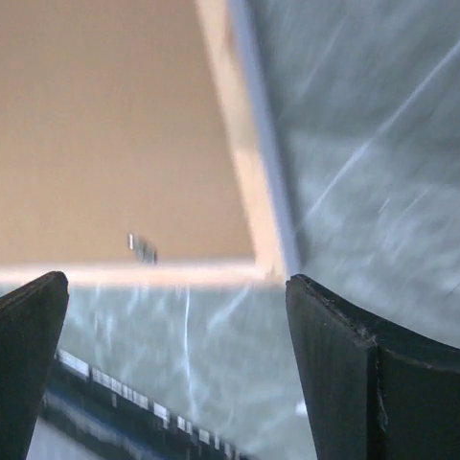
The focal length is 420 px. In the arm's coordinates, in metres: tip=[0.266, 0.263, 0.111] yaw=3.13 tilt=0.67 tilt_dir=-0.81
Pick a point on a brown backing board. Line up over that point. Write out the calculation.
Brown backing board: pixel (22, 112)
Where the gripper would land: (268, 202)
Offset right in the picture ≈ -0.174 m
Offset up in the picture ≈ 0.037 m
Picture right, in the arm's axes = (cos(yaw), sin(yaw)) = (cos(3.13), sin(3.13)) = (-1.000, 0.012)
Picture up, in the arm's axes = (-sin(yaw), cos(yaw)) = (-0.012, -1.000)
Move = offset right × picture right + offset up × picture up = -0.174 × (-1.000, 0.012) + 0.037 × (-0.012, -1.000) = (0.174, -0.039) m
Target = tip + move = (0.266, 0.263) + (0.174, -0.039) = (0.440, 0.224) m
Length of the move = √(0.174² + (-0.039)²) = 0.178 m
Lined up before moving (within 0.02 m)? 0.178 ≥ 0.02, so no
